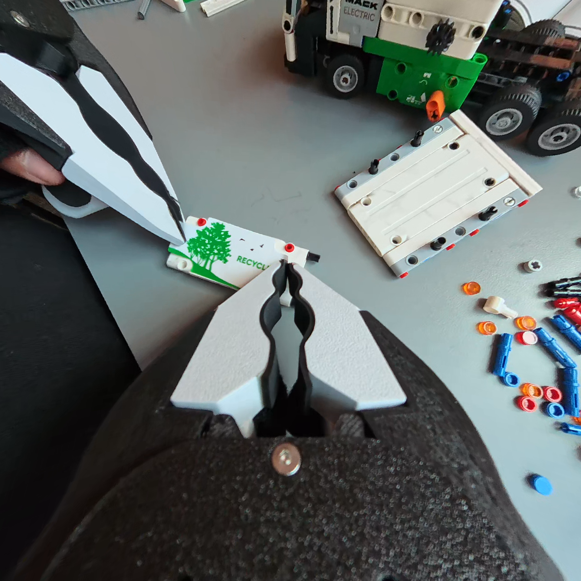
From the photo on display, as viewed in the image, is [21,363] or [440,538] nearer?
[440,538]

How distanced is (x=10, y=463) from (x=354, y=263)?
190 mm

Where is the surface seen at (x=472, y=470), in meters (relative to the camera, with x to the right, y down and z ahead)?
(0.038, 0.038, 0.051)

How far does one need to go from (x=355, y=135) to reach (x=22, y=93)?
18.3 cm

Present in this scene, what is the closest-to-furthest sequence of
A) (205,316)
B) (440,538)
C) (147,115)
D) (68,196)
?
(440,538) < (205,316) < (68,196) < (147,115)

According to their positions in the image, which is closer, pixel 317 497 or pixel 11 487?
pixel 317 497

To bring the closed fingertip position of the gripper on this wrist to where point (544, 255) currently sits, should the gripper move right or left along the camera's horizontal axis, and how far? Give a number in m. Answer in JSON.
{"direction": "right", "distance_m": 0.157}

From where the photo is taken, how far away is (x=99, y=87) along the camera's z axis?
135 millimetres

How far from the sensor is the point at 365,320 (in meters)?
0.091

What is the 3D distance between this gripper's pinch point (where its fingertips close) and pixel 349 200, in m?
0.061

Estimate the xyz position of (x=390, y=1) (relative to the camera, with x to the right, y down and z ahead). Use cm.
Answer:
(5.4, -15.4, 13.0)

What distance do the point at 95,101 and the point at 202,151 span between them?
0.073 m

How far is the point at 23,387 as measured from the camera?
0.114 m

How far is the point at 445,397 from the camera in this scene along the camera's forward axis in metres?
0.065

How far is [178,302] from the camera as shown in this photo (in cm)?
16.5

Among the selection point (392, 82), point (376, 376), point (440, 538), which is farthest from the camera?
point (392, 82)

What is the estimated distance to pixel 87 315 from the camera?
16.0 centimetres

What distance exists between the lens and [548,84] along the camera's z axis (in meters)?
0.151

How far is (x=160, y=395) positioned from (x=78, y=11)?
1.317 feet

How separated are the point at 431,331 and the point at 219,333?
0.125m

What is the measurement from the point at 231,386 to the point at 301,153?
0.176 m

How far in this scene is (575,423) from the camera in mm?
127

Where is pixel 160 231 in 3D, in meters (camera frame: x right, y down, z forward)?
(-0.079, -0.036, 0.148)

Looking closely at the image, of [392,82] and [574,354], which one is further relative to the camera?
[392,82]

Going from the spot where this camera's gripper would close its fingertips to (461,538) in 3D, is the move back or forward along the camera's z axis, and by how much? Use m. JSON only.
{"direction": "back", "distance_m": 0.112}

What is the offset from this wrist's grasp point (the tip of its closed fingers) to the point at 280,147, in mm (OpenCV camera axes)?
(-7, -95, 35)

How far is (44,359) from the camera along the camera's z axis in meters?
0.127
